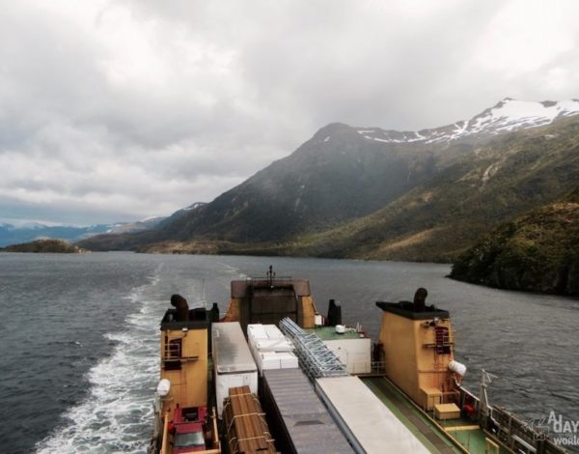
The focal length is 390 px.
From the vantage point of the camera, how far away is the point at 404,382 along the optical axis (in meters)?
24.1

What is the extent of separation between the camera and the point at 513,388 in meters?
39.9

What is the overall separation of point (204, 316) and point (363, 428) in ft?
44.4

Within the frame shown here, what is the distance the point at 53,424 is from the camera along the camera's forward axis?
29.2m

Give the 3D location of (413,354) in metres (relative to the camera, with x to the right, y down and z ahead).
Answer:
(7.23, 7.46, 22.88)

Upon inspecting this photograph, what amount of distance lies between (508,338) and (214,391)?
173 feet

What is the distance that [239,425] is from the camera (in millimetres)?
15539

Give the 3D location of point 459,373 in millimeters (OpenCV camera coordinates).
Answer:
(9350, 8026, 21531)

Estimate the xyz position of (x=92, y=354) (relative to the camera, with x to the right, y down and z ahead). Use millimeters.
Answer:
(-23319, 14995, 46344)

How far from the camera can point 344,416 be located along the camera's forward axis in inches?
617

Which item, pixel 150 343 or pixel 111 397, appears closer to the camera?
pixel 111 397

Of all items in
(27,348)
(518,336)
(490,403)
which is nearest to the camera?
(490,403)

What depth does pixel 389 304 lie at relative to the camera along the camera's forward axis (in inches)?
1045

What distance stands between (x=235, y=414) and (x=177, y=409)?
517 cm

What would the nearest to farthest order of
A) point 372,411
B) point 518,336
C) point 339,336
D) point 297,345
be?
point 372,411, point 297,345, point 339,336, point 518,336

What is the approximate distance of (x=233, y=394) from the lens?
61.1 feet

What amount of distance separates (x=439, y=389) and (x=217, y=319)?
71.8 ft

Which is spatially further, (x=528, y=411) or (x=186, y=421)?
(x=528, y=411)

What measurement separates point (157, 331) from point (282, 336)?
37.6 meters

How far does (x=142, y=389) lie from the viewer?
35.0 metres

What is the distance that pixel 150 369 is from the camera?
4041cm

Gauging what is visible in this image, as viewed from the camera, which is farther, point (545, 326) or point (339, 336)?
point (545, 326)

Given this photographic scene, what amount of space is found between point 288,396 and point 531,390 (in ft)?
112
